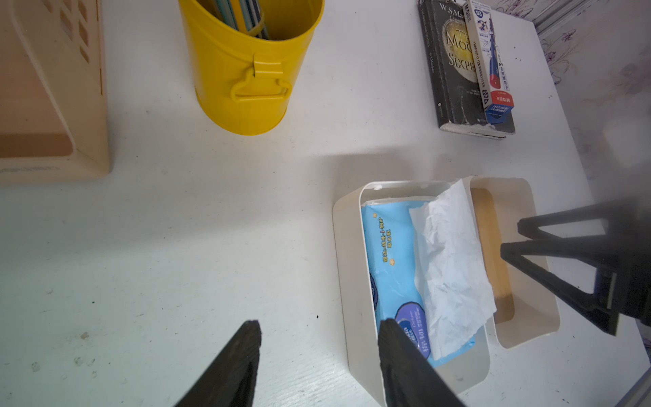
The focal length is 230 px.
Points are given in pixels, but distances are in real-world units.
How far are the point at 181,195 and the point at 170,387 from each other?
0.14 metres

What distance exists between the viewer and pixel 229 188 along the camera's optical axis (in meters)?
0.22

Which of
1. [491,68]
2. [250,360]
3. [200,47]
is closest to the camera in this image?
[250,360]

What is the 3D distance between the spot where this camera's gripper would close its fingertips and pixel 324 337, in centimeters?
14.7

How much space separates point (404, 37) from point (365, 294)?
0.36 metres

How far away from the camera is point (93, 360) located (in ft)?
0.53

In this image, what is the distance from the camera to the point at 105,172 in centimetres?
17.7

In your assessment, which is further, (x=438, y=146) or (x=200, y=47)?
(x=438, y=146)

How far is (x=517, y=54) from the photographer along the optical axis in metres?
0.47

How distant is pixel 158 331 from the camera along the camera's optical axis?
0.581 ft

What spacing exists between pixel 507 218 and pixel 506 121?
15.4 centimetres

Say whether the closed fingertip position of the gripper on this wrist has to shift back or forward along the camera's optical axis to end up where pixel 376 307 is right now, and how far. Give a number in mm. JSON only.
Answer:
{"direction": "forward", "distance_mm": 94}

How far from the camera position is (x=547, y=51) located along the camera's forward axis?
1.916 ft

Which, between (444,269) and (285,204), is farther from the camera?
(285,204)

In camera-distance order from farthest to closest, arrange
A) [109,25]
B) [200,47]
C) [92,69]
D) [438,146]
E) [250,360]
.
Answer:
[438,146]
[109,25]
[92,69]
[200,47]
[250,360]

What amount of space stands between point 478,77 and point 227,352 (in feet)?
1.53

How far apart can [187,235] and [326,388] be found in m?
0.18

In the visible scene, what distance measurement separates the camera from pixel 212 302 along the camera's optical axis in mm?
194

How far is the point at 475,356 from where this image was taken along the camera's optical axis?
0.725 ft

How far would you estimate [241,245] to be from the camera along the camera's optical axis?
21.1 centimetres

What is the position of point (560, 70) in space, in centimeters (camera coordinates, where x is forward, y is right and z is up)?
(56.9, 59.8, 30.5)

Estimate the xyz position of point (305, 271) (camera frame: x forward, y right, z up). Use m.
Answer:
(0.228, -0.016, -0.066)

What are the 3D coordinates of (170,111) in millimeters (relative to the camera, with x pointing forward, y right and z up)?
(210, -139, 77)

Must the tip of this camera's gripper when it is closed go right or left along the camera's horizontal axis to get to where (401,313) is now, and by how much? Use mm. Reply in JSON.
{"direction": "right", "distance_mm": 67}

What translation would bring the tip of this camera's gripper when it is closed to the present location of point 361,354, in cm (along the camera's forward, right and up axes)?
(10.6, 3.5, -7.6)

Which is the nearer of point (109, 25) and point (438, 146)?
point (109, 25)

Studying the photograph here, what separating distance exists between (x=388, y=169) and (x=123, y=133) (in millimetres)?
270
